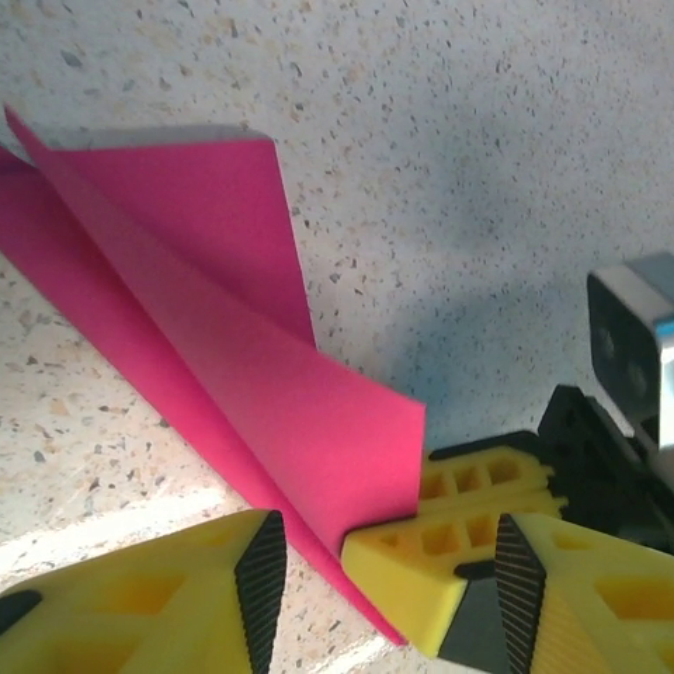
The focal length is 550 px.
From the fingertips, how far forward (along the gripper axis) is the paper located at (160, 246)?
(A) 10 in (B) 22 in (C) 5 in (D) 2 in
(D)
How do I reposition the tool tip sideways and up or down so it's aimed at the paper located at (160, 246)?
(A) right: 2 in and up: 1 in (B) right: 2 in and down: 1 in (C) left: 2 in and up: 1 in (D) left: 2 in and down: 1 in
(C)
